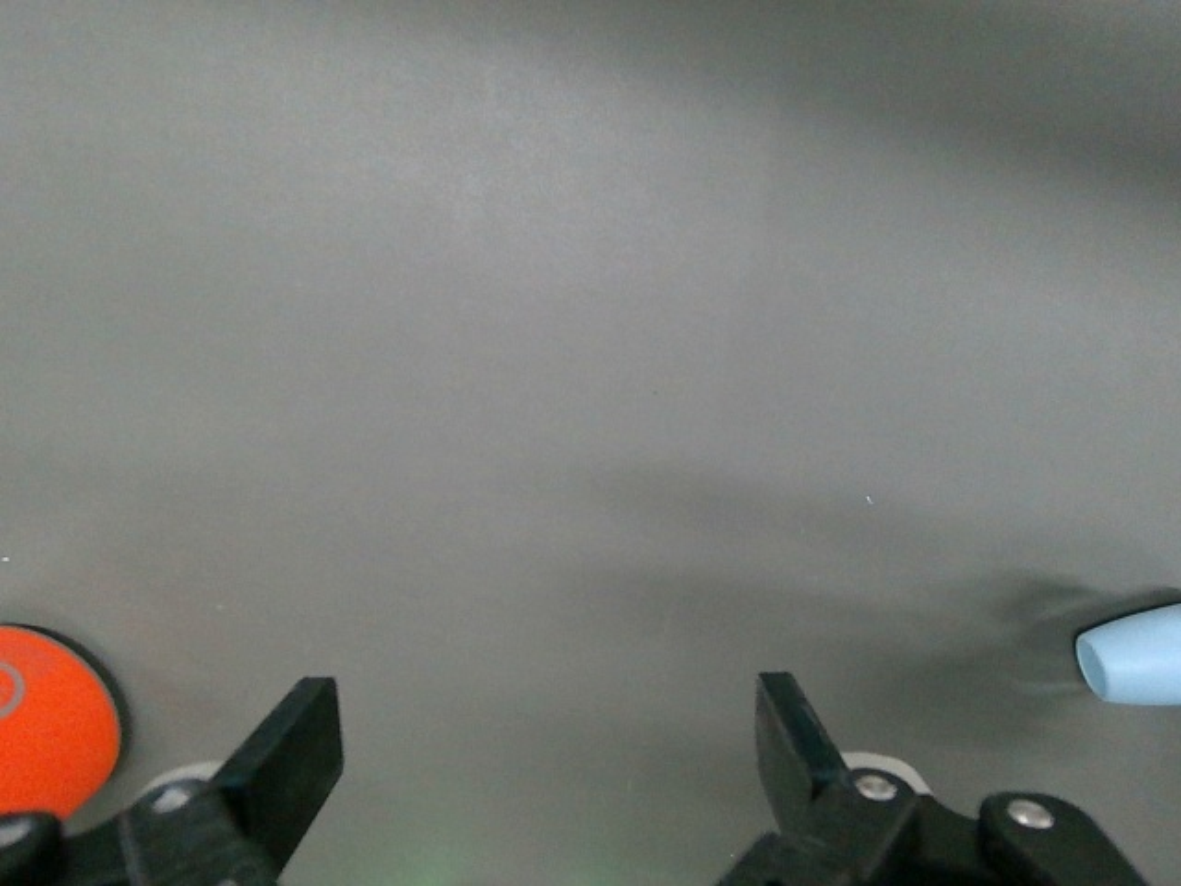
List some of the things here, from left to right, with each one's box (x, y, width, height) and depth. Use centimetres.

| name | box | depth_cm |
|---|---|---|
| orange round object | [0, 626, 122, 194] | 56.5 |
| light blue plastic cup | [1076, 604, 105, 101] | 52.4 |

